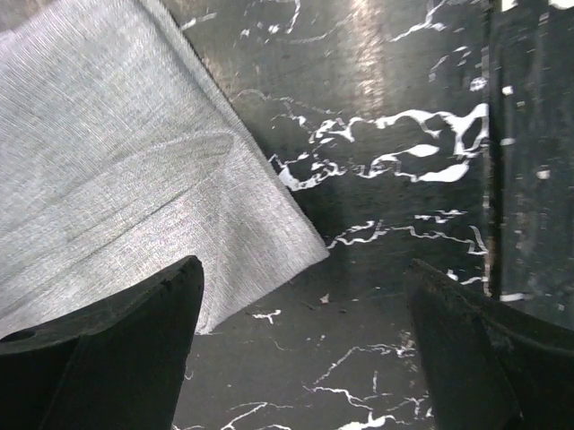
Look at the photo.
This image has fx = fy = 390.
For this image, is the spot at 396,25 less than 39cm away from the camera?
yes
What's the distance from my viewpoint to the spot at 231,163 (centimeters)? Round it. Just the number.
20
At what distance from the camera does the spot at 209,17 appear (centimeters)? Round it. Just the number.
18
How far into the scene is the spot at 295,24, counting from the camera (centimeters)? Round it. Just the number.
18
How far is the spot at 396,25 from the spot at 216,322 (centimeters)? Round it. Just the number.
18
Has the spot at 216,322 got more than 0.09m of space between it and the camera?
yes
